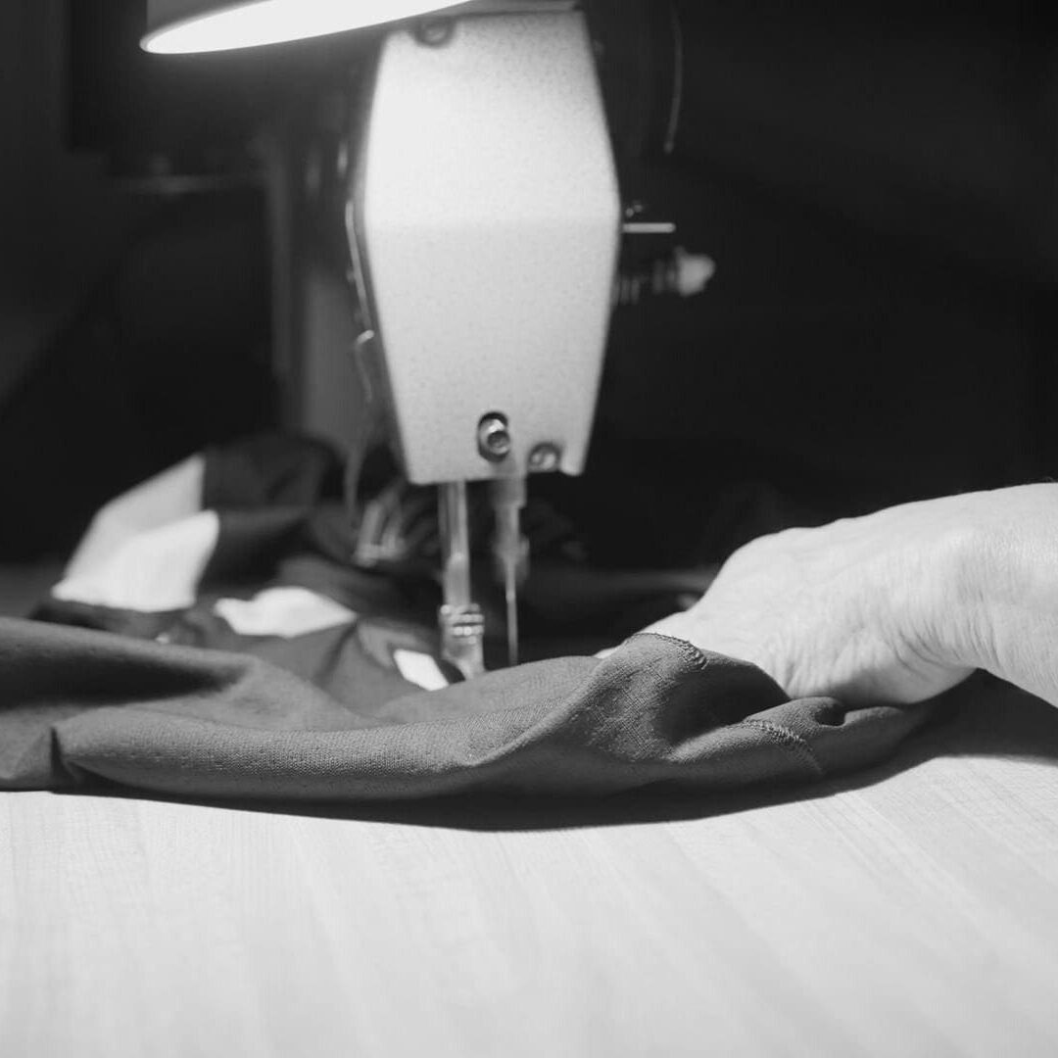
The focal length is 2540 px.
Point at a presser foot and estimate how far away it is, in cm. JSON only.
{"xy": [462, 638], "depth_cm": 78.3}
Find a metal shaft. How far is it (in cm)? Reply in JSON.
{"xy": [457, 585], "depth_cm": 78.2}
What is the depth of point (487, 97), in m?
0.75
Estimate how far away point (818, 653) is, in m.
0.71
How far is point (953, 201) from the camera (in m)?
0.90
